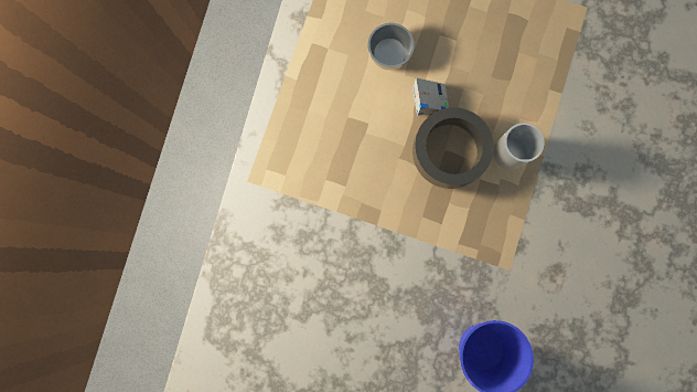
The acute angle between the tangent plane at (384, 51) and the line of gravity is 90 degrees.
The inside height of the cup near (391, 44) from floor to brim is 3.9 cm.
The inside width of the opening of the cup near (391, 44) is 5.7 cm.
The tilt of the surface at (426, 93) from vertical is 39 degrees.
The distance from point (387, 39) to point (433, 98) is 11.3 cm.
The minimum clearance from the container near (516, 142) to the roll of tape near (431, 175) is 0.7 cm.
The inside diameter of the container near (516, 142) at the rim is 4.5 cm.
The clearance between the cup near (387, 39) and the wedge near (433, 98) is 2.7 cm.
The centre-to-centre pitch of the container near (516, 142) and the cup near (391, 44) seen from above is 21.9 cm.
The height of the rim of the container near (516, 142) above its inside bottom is 8.1 cm.
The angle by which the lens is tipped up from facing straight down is 5 degrees.
